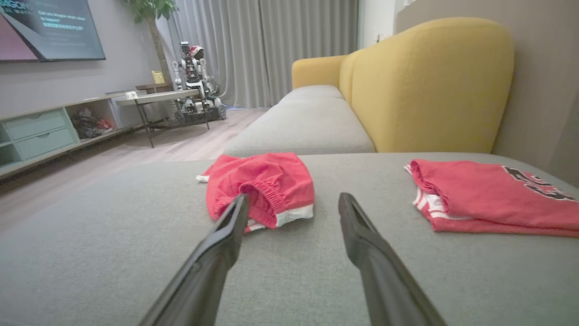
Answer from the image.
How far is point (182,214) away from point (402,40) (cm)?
Going straight from point (182,214) to point (402,40) covers 73.2 centimetres.
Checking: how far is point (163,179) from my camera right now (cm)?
Point (163,179) has a depth from the camera of 51.4 centimetres.
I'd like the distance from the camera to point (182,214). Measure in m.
Seen from the camera, point (182,214) lies at a depth of 0.373 metres.
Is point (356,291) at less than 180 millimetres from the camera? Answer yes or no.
no
